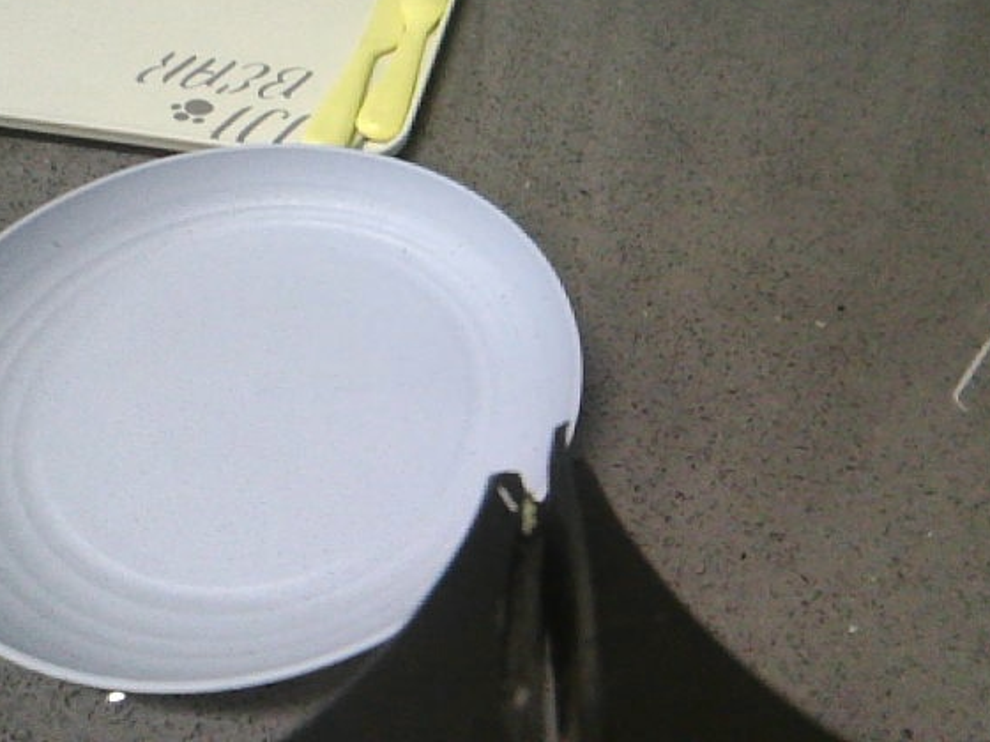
**Question:** What about the plate at [258, 366], within 10 cm of the jaw tips? Yes or no?
**Answer:** no

